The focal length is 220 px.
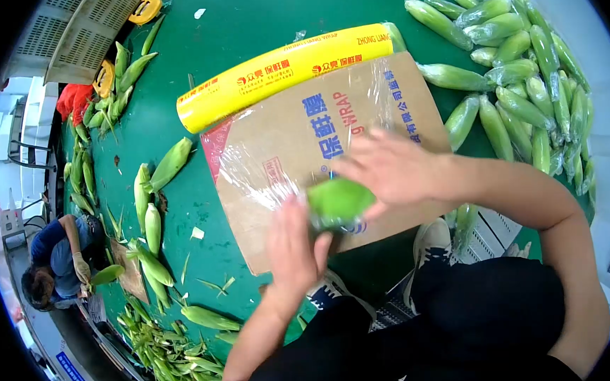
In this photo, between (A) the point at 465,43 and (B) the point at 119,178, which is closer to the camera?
(A) the point at 465,43

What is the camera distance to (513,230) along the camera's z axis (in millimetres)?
447

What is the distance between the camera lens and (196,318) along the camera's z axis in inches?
24.36

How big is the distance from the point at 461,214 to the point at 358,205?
37.7 centimetres

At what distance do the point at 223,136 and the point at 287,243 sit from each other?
0.235 meters

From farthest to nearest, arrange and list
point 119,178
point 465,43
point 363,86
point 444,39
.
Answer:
point 119,178, point 444,39, point 465,43, point 363,86

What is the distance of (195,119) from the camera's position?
35.0 cm

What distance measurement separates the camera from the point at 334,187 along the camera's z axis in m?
0.303

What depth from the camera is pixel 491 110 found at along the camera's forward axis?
1.288 ft

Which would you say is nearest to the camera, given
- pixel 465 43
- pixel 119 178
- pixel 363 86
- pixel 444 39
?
pixel 363 86

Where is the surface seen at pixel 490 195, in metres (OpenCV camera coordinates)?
(0.244, 0.007, 0.207)

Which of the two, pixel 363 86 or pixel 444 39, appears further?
pixel 444 39

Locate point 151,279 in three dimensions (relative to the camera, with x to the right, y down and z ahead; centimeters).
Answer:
(-62.3, 35.9, 65.6)

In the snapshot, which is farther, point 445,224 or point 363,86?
point 445,224

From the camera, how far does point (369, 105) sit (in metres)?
0.327

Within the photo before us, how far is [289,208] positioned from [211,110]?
0.233 meters

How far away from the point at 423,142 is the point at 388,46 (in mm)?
193

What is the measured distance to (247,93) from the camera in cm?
33.9

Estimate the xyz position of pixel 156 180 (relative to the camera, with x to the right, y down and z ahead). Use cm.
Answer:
(-48.7, -3.3, 58.7)

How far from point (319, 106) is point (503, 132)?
530 mm

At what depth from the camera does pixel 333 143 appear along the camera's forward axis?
34.7 cm

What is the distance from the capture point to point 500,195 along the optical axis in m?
0.199

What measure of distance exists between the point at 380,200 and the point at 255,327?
277mm
